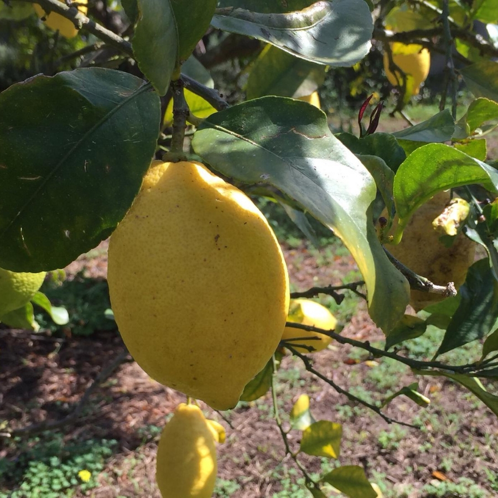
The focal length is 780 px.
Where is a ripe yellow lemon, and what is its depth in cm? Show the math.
Location: (198, 283)
Endpoints: (174, 163), (222, 409)
Apparent size = sqrt((222 - 174)^2 + (409 - 163)^2) = 251 px
Real size ≈ 10.0 cm
Distance = focal length * real size / apparent size = 780 * 10.0 / 251 = 31.1 cm
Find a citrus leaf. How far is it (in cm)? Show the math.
Location: (307, 180)
Endpoints: (235, 107), (408, 299)
Apparent size = sqrt((408 - 235)^2 + (299 - 107)^2) = 258 px
Real size ≈ 9.9 cm
Distance = focal length * real size / apparent size = 780 * 9.9 / 258 = 29.9 cm
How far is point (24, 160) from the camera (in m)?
0.29
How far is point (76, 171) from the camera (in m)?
0.29
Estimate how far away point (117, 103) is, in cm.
30.2
